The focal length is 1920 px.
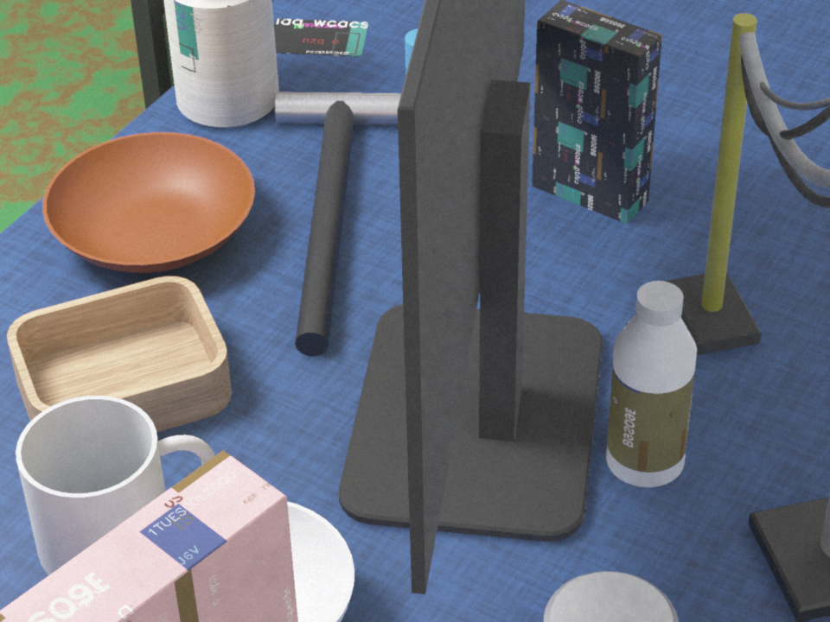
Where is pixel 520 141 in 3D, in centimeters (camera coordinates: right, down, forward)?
(6.5, -10.4, 117.5)

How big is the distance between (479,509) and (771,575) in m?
0.20

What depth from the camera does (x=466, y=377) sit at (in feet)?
4.60

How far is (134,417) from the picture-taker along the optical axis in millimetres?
1273

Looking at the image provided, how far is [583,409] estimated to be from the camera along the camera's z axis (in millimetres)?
1376

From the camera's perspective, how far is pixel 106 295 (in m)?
1.43

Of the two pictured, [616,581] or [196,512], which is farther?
[616,581]

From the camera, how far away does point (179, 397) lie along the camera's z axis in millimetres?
1368

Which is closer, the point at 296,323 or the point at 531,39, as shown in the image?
the point at 296,323

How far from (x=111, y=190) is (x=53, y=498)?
418mm

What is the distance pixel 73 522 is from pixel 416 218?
427 millimetres

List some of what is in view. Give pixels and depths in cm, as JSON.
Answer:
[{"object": "monitor", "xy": [444, 273], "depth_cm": 104.8}, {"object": "tray", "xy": [125, 352], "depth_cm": 143.8}]

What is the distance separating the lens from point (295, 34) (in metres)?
1.75

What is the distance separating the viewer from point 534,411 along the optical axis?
4.512 ft

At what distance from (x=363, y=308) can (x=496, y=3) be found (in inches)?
12.97

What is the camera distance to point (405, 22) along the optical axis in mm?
1763

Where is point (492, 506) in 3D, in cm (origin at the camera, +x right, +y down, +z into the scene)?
(5.3, 13.3, 130.9)

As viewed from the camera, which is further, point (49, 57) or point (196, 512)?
point (49, 57)
